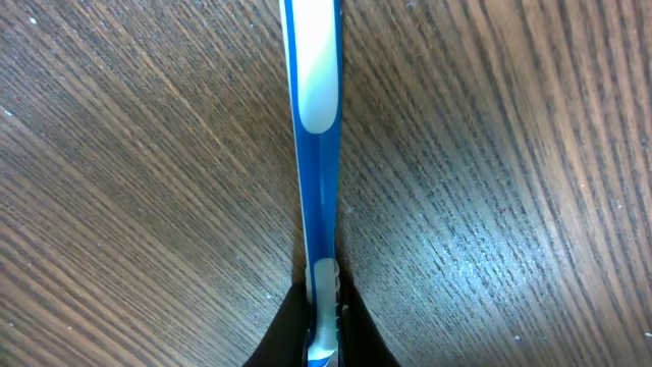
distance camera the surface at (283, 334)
roughly 2.6 inches

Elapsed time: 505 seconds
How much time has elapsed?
505 seconds

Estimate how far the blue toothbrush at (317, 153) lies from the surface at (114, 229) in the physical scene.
roughly 2.4 inches

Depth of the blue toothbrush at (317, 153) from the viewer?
roughly 3.0 inches

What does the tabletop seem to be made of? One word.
Wood

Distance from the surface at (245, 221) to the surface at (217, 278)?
roughly 0.9 inches

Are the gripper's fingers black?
Yes, the gripper's fingers are black.

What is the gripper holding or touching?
A slim blue and white handle

